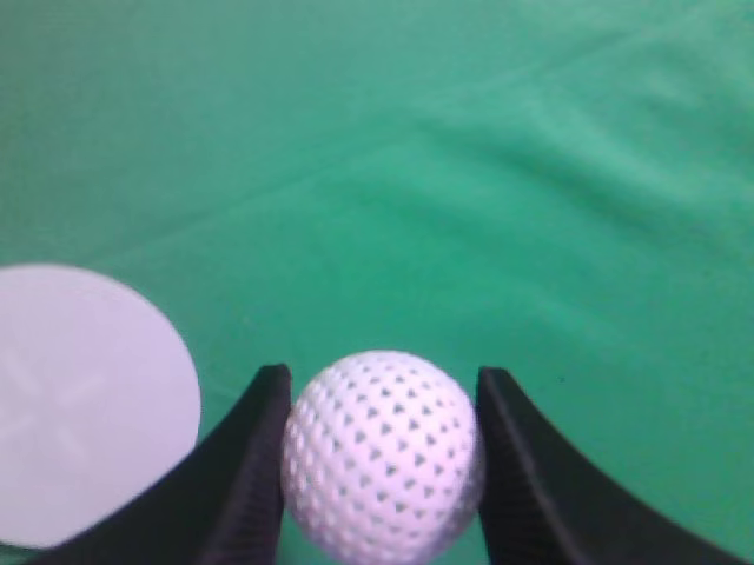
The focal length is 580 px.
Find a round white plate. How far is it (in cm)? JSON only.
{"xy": [100, 400], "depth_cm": 23.7}
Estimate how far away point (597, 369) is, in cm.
23.3
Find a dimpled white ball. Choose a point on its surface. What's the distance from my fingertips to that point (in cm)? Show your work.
Where the fingertips would meet: pixel (388, 414), depth: about 12.0 cm
Dimpled white ball: pixel (383, 452), depth: about 9.4 cm
Ahead = object depth - fingertip depth = 9.4 - 12.0 = -2.6 cm
Right of the fingertips: about -0.1 cm
Down from the fingertips: about -0.1 cm
Total distance = sqrt(ahead^2 + right^2 + down^2) = sqrt((-2.6)^2 + (-0.1)^2 + (-0.1)^2) = 2.6 cm
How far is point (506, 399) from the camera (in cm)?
10.3
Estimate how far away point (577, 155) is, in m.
0.23
